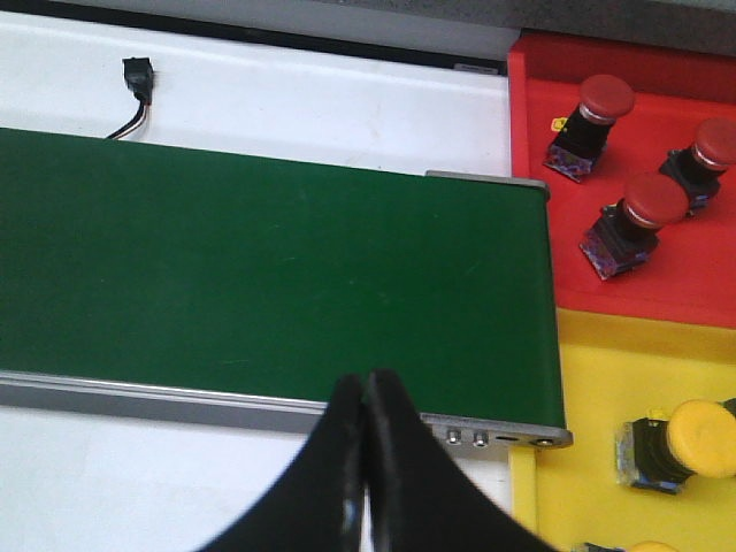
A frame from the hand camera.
Question: Guess how far the spot at pixel column 267, row 229 is from the lens.
Answer: Around 12.9 inches.

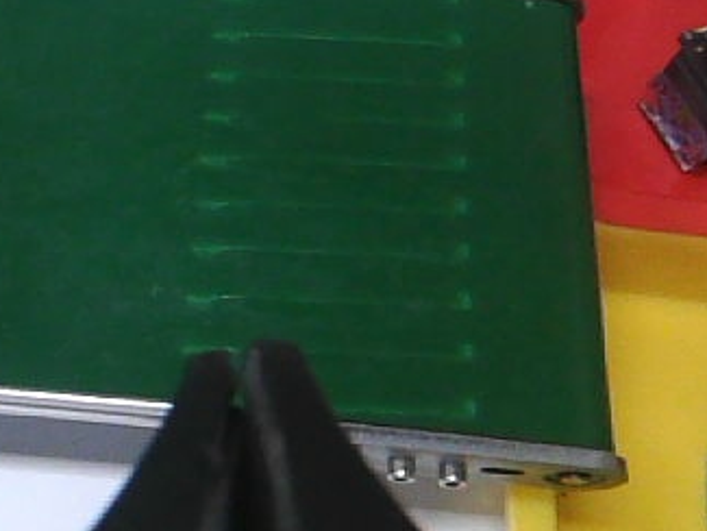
Question: Guess how far the spot at pixel column 307, row 283 is from the lens.
Answer: Around 12.0 inches.

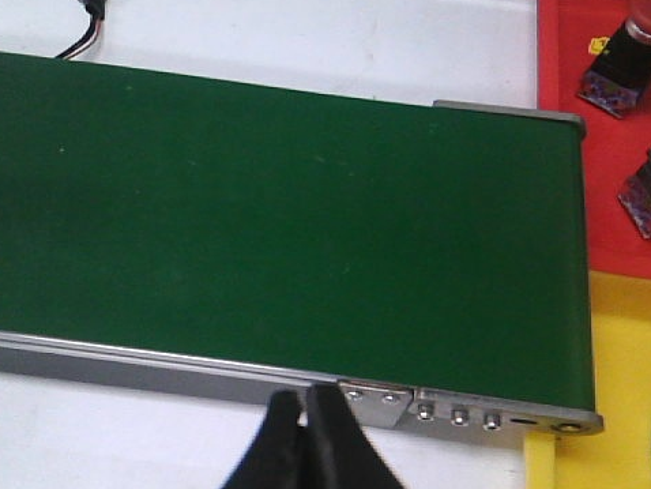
Question: Guess how far the spot at pixel column 341, row 30 is from the lens.
Answer: Around 18.2 inches.

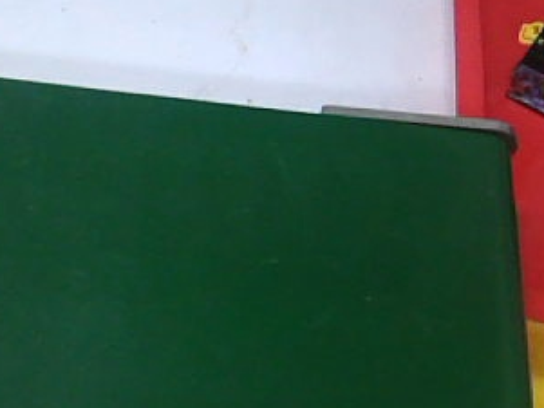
Question: Guess how far the spot at pixel column 277, row 38 is from the lens.
Answer: Around 18.5 inches.

